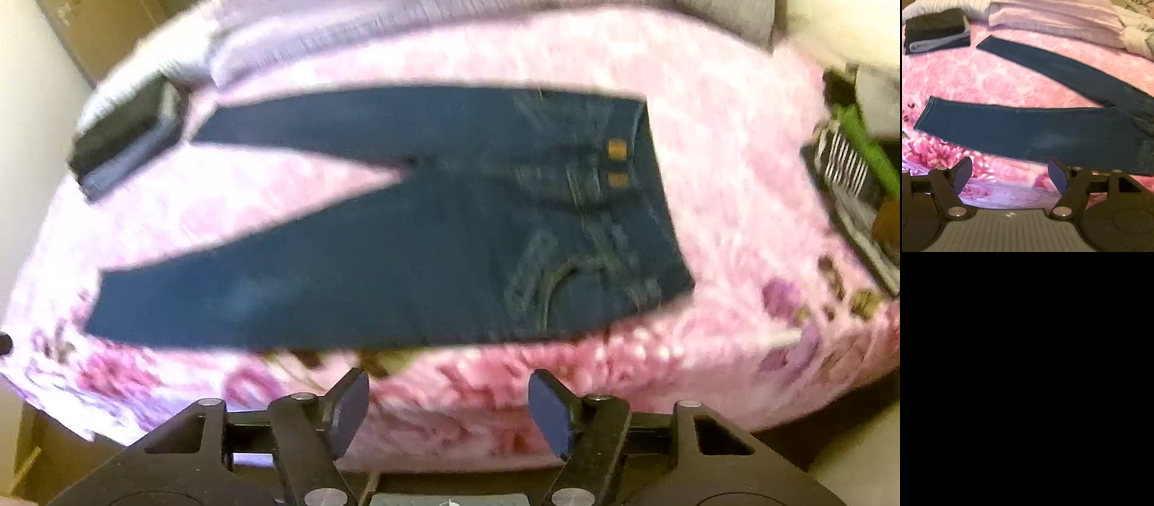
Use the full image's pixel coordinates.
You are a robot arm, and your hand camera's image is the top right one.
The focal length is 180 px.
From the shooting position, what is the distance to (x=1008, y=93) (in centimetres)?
60.0

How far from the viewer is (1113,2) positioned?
1820 mm

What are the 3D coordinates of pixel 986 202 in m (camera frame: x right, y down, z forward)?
(-0.136, 0.268, 0.571)

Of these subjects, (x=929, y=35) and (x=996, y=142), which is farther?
(x=929, y=35)

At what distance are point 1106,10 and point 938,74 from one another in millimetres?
878

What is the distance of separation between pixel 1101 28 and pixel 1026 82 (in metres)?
0.586

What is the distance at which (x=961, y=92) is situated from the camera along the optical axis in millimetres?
569

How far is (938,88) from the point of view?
0.561 metres

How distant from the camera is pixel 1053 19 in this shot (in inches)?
32.22

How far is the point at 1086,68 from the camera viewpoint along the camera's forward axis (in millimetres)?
760

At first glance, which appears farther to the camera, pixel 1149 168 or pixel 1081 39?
pixel 1081 39

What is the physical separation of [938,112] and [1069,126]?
395mm

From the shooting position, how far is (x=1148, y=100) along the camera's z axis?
698 millimetres

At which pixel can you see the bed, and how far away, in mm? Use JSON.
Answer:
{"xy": [972, 79], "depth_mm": 615}

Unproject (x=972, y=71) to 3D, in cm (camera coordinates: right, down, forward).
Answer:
(-21.1, -20.8, 64.1)

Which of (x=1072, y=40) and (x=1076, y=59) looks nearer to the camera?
(x=1076, y=59)

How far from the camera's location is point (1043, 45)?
0.810m

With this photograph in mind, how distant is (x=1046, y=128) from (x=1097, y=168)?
18.8 cm
